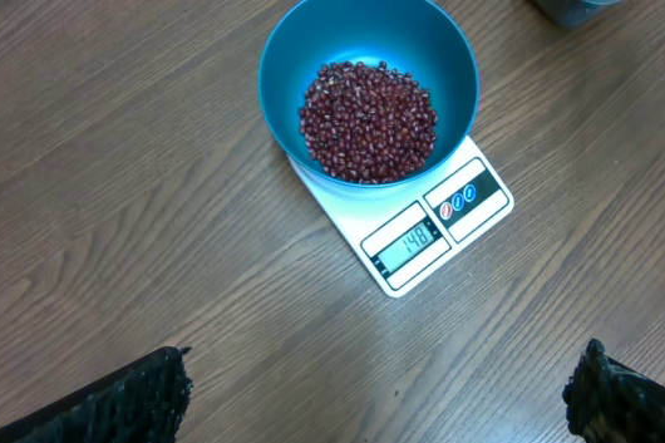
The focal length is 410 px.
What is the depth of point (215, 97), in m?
0.40
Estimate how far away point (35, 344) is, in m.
0.35
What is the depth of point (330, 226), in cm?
38.9
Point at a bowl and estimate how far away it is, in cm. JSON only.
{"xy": [400, 32], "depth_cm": 35.6}
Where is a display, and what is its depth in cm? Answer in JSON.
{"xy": [408, 245], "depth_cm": 37.4}
